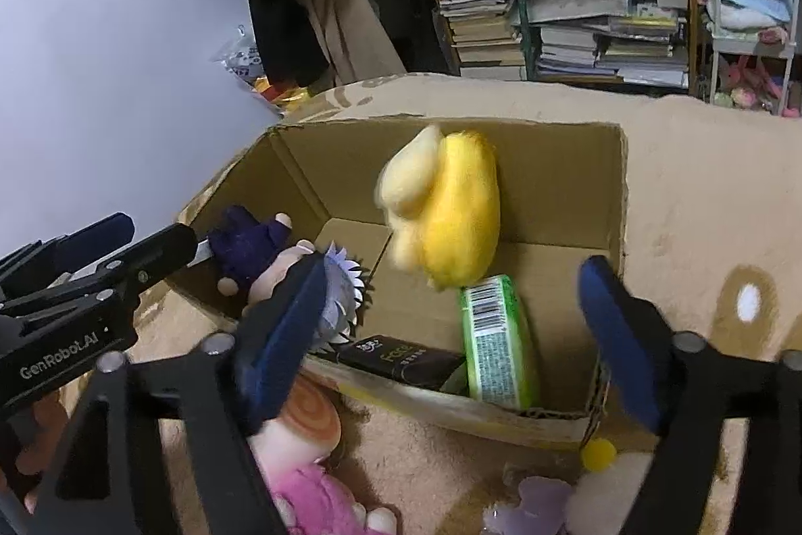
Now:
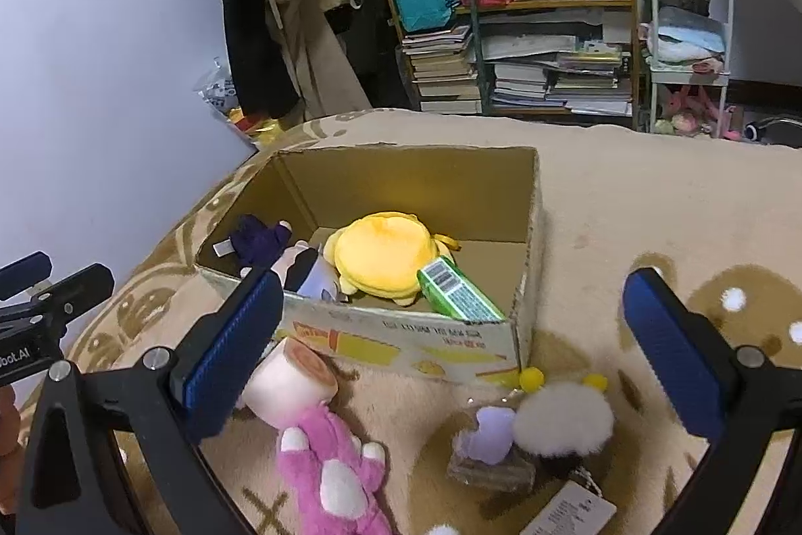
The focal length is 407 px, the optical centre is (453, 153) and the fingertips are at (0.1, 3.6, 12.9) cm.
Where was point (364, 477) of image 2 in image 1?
out of view
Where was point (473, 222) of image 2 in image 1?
[535, 219]
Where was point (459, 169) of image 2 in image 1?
[513, 148]
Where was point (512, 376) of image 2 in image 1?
[572, 445]
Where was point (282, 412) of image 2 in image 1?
[265, 473]
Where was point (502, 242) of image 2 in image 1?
[576, 247]
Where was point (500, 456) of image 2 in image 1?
out of view
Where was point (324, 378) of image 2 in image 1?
[321, 427]
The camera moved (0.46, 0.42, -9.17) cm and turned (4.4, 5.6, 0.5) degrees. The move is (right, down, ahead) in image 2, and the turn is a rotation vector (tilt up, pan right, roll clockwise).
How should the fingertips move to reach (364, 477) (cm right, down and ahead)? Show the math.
In image 1: out of view, so can't triangulate
Estimated depth ~ 19.7 cm
Right of the camera ~ -5.7 cm
Down from the camera ~ 21.0 cm
Offset = (right, down, depth) - fingertips = (-5.7, 21.0, 19.7) - (0.1, 3.6, 12.9) = (-5.8, 17.4, 6.8) cm
Between the fingers? no
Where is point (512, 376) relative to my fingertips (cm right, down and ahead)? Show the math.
In image 1: (572, 445)
Lens distortion: too large to triangulate
Estimated depth ~ 23.5 cm
Right of the camera ~ 3.8 cm
Down from the camera ~ 14.5 cm
Offset = (right, down, depth) - fingertips = (3.8, 14.5, 23.5) - (0.1, 3.6, 12.9) = (3.7, 10.9, 10.6) cm
Between the fingers? no
